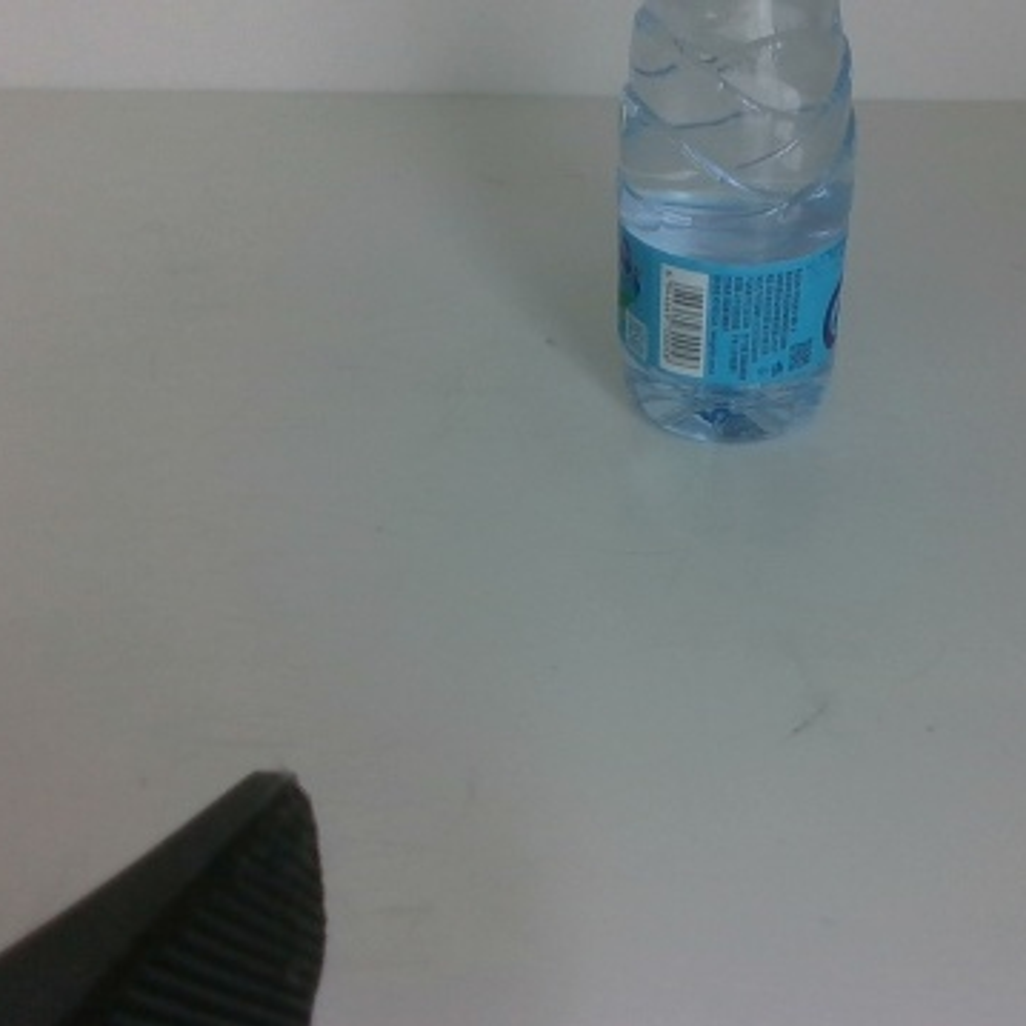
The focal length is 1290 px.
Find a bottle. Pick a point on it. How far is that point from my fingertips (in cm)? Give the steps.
Where the fingertips would meet: at (719, 856), depth ≈ 11.9 cm
Bottle: at (741, 138), depth ≈ 32.3 cm
Forward = object depth - fingertip depth = 32.3 - 11.9 = 20.4 cm
Right of the fingertips ≈ 1.7 cm
Down from the fingertips ≈ -12.5 cm
Total distance = √(forward² + right² + down²) = √(20.4² + 1.7² + (-12.5)²) = 24.0 cm
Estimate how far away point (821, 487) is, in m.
0.357
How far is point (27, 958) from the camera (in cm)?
8.3
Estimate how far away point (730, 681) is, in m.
0.297
